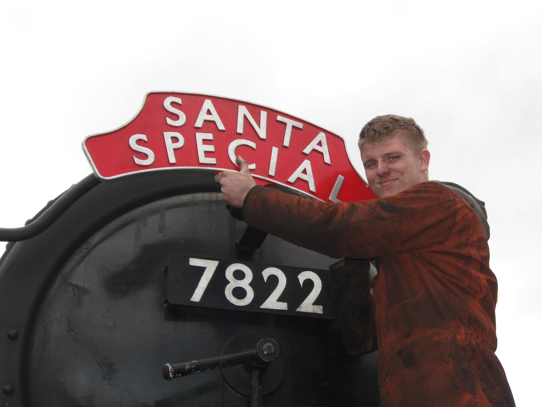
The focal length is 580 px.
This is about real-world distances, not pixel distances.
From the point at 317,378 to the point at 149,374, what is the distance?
0.53 m

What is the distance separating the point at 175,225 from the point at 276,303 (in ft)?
1.45

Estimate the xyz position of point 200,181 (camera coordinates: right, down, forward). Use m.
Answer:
(-0.25, -0.08, 2.08)

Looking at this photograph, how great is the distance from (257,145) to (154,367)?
2.64ft

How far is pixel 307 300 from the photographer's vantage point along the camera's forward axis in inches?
74.3

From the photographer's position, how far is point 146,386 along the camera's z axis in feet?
5.48

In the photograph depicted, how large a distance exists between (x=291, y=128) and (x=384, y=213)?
664mm

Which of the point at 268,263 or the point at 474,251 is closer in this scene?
the point at 474,251

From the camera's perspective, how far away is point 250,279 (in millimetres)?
1848

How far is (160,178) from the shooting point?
2.04 meters

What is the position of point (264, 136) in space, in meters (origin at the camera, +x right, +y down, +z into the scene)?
(-0.02, -0.23, 2.04)

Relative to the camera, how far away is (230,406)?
1.70 m

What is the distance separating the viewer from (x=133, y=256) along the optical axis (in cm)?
188

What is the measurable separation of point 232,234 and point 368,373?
2.16 feet

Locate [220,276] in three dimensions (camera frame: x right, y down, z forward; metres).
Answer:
(-0.16, 0.23, 1.81)

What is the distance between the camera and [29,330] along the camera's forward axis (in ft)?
5.60

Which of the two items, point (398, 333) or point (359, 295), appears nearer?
point (398, 333)

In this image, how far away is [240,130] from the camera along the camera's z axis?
201 centimetres

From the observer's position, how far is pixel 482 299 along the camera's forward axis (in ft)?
5.27

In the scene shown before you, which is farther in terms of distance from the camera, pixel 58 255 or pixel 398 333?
pixel 58 255

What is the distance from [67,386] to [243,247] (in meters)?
0.70
